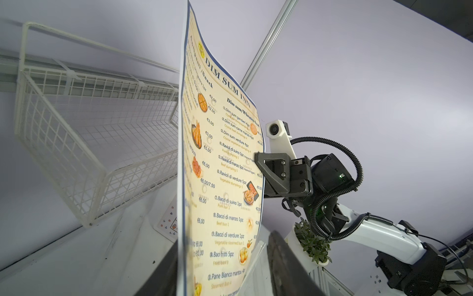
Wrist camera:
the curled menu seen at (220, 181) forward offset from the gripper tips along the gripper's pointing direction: 0.10 meters
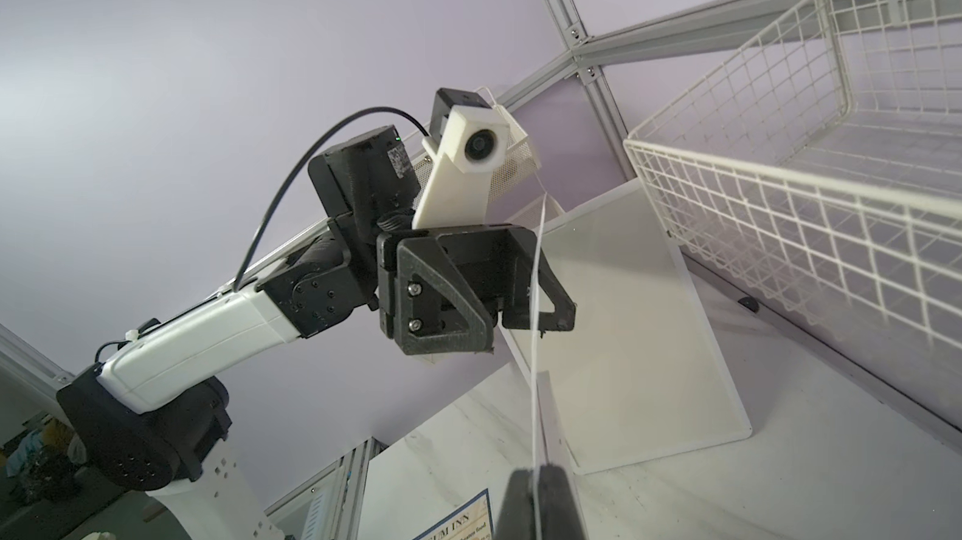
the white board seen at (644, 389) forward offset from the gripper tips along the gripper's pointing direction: 0.31 meters
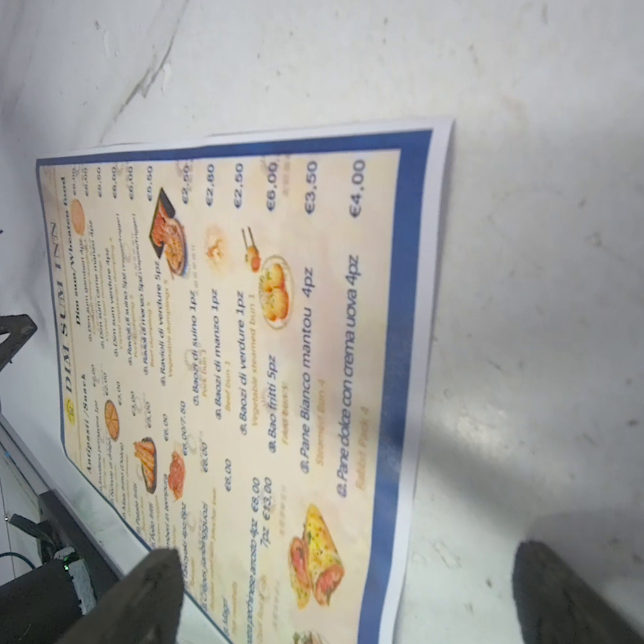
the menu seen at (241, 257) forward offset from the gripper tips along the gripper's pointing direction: 0.08 meters
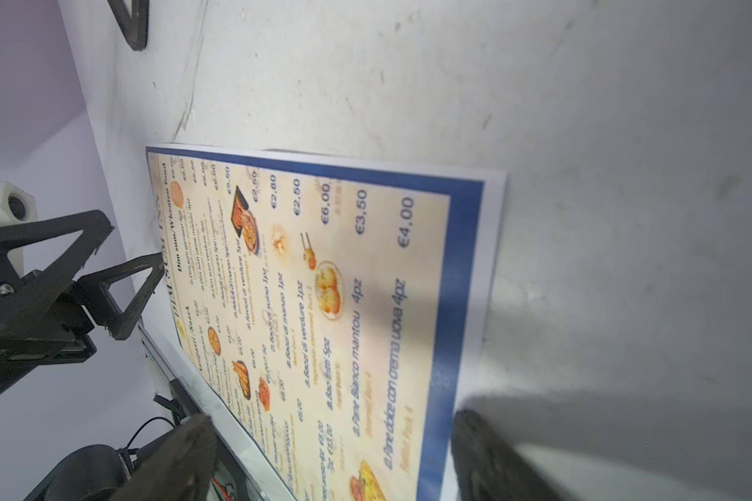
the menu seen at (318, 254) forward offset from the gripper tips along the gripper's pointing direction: 0.05 meters
